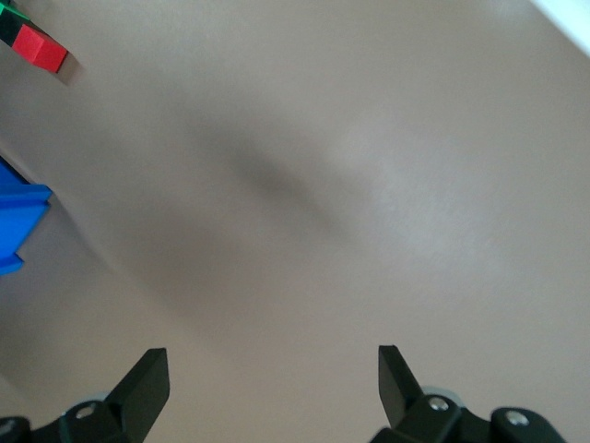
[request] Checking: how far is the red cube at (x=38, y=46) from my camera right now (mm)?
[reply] 435 mm
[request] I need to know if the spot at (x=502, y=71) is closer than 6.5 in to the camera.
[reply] no
